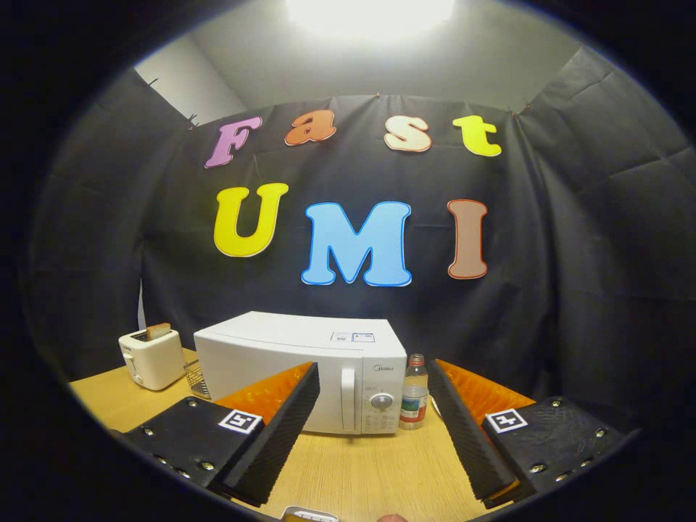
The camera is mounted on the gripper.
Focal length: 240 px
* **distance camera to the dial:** 318 mm
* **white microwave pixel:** 294,346
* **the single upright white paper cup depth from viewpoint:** Not in this picture
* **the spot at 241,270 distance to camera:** 775 mm
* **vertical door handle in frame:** True
